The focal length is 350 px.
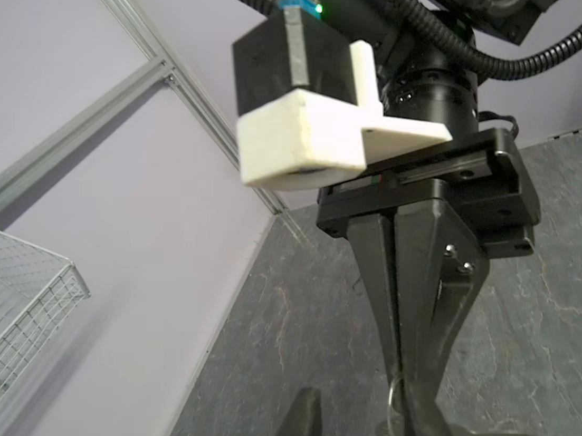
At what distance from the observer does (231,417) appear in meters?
0.559

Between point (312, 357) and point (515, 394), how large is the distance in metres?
0.282

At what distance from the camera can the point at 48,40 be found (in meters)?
0.621

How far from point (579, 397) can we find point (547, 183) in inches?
11.75

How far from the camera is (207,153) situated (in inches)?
32.76

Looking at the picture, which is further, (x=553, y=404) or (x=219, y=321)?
(x=219, y=321)

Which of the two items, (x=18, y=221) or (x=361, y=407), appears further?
(x=18, y=221)

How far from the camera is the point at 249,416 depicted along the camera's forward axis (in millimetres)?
539

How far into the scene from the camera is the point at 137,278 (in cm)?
66.9

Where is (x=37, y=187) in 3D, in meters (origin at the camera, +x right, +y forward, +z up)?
(-0.351, 0.581, 0.042)

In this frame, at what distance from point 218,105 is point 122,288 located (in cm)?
39.1

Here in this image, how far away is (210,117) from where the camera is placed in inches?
32.16

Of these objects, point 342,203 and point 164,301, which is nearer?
point 342,203

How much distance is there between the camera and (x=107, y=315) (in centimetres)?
62.5

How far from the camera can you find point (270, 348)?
0.606 metres

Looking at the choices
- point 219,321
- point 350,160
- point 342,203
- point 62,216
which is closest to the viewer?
point 350,160

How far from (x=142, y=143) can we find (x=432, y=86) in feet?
2.121

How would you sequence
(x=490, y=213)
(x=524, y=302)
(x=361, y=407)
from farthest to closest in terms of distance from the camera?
(x=361, y=407)
(x=524, y=302)
(x=490, y=213)

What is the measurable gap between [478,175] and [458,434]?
12.78 inches

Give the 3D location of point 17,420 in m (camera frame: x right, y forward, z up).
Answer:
(-0.335, 0.528, -0.236)

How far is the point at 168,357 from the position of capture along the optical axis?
0.679m

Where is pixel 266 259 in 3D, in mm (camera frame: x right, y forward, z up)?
(-45, 791, -81)

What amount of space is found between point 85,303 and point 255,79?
60.2 cm
